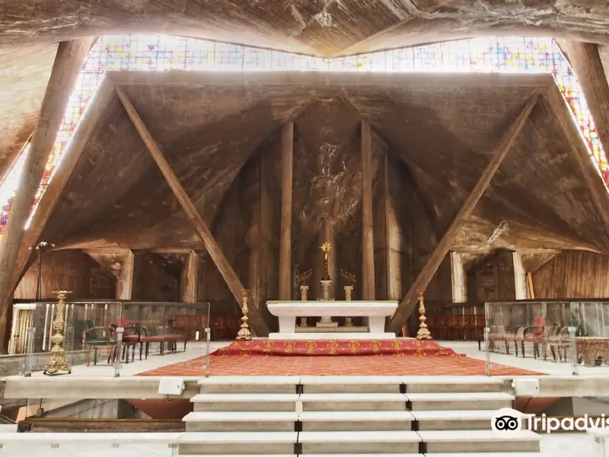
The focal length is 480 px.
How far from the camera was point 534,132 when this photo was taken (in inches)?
419

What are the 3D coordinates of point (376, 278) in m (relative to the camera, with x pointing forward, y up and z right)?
(13.86, -1.43, 2.07)

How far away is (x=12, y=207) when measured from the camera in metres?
9.07

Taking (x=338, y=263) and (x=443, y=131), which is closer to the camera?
(x=443, y=131)

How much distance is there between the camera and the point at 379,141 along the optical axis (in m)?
13.6

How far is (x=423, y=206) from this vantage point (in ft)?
47.0

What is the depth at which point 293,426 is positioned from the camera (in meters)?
4.22

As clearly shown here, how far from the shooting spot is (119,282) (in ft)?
45.9

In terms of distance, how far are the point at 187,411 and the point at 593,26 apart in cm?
777

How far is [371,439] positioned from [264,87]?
855 centimetres

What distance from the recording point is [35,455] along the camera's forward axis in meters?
3.67

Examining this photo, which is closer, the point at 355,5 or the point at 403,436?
the point at 403,436

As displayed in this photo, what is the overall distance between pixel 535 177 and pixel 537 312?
535 cm

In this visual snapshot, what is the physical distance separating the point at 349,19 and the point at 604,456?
22.4 feet

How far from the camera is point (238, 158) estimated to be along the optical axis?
13.3m

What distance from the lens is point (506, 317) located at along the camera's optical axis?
733 centimetres

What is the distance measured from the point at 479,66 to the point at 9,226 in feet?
35.3

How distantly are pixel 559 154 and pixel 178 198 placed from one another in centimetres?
842

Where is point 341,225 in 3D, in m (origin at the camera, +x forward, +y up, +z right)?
(14.08, 0.10, 1.08)

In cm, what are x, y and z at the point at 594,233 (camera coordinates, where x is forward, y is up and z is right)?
(1071, -11, 654)

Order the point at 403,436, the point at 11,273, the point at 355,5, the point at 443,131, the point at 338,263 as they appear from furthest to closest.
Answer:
1. the point at 338,263
2. the point at 443,131
3. the point at 11,273
4. the point at 355,5
5. the point at 403,436

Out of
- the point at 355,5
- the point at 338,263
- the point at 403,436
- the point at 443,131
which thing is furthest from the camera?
the point at 338,263

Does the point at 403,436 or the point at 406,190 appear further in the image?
the point at 406,190
